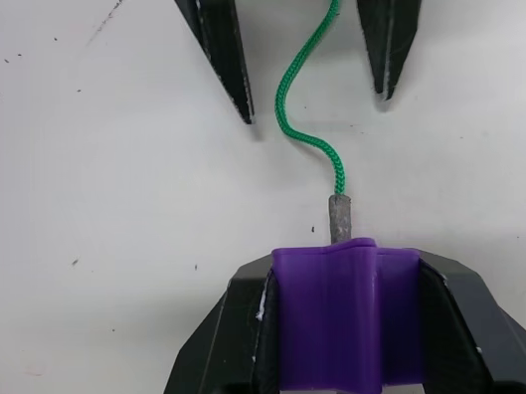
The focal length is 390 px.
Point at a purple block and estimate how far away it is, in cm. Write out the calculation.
Position in the image: (349, 315)
Edge pixels: (345, 242), (348, 392)
Apparent size = sqrt((348 - 345)**2 + (392 - 242)**2) = 150 px
Real size ~ 2.9 cm
Depth = focal length * real size / apparent size = 390 * 2.9 / 150 = 7.5 cm
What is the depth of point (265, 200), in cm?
10.7
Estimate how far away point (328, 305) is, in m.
0.080
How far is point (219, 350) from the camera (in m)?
0.063
